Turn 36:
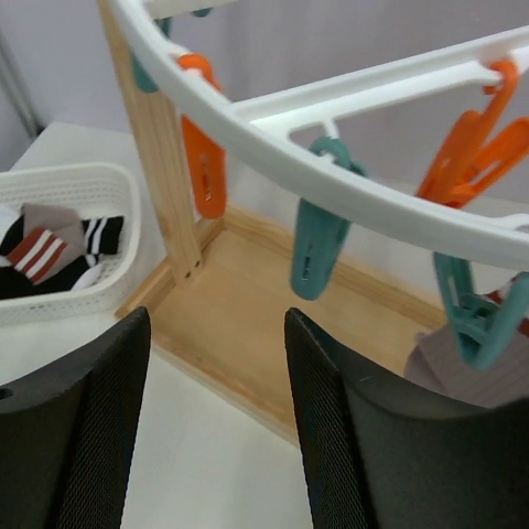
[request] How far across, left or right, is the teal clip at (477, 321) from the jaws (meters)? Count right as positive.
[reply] 0.097
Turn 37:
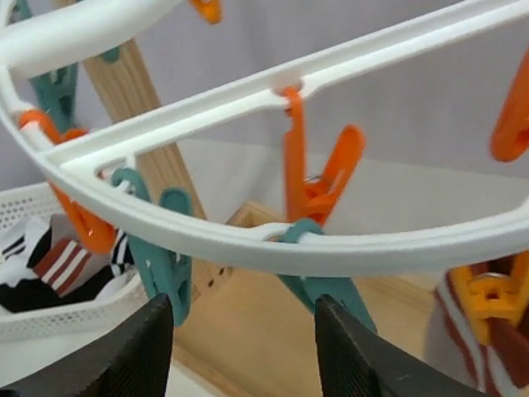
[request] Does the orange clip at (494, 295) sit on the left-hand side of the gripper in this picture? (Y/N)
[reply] N
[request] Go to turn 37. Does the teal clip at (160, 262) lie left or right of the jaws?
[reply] left
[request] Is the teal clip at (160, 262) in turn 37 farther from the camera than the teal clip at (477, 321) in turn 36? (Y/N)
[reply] Y
